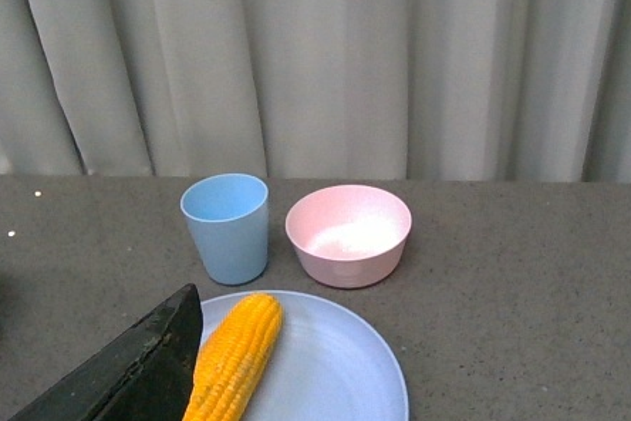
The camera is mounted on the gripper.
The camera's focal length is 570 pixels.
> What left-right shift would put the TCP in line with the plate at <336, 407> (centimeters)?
left: 3.8 cm
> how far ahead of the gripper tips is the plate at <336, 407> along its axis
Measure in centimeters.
about 19.1 cm
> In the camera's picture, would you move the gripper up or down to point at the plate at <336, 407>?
down
